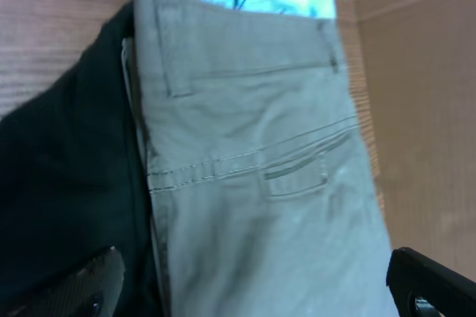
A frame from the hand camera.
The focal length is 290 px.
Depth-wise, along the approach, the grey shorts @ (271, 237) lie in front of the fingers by 7 cm.
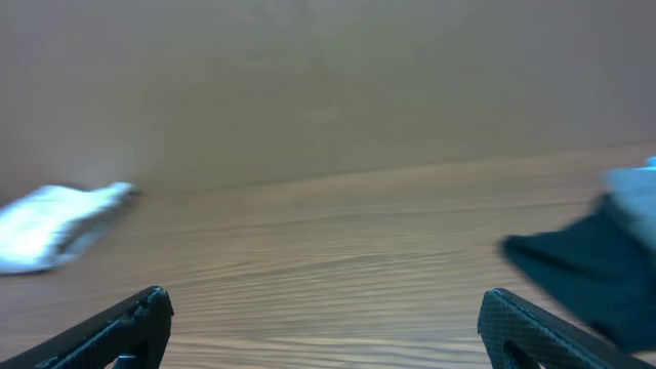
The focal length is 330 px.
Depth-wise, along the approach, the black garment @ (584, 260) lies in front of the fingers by 19 cm.
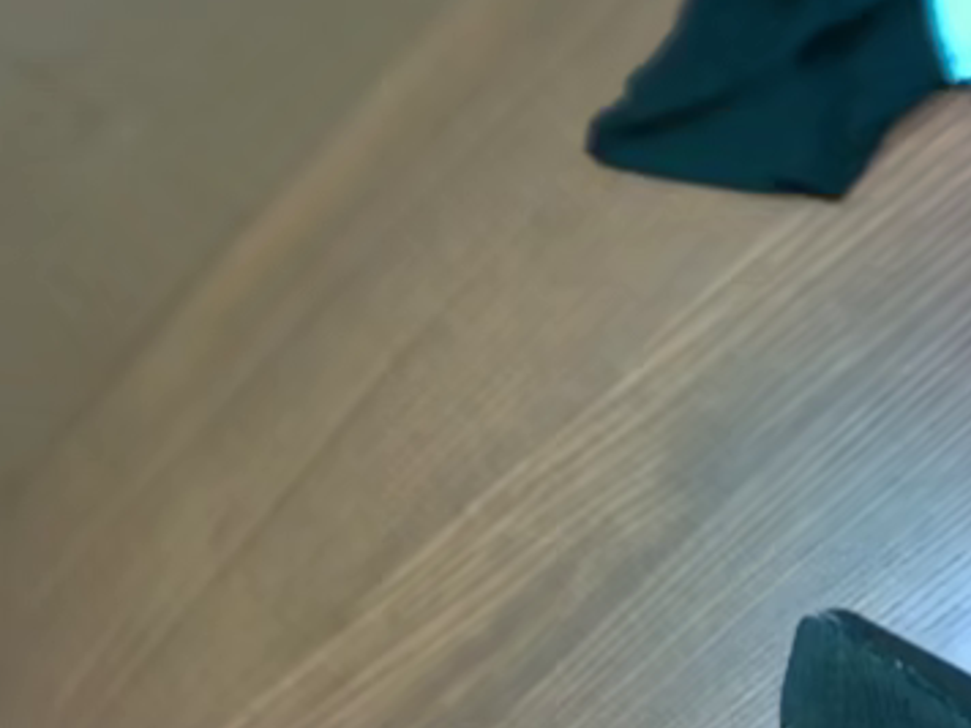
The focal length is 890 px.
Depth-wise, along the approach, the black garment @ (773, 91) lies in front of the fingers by 34 cm.
